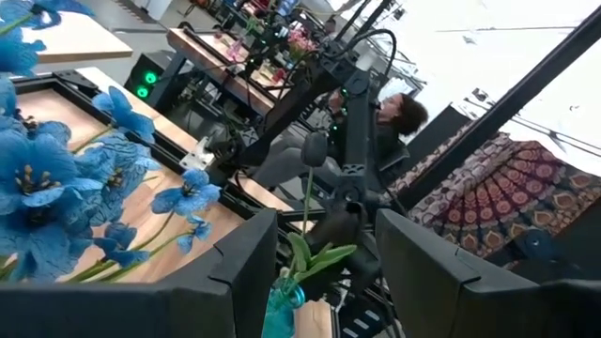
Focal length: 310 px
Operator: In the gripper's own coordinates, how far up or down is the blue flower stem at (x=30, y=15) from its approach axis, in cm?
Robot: 8 centimeters up.
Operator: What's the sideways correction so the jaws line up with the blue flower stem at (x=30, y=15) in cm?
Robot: 14 centimeters to the left.
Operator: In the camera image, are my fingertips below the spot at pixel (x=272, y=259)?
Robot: No.
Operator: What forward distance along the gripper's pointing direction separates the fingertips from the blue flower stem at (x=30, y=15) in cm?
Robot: 6 centimeters.
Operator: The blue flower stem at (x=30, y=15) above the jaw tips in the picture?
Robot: Yes.
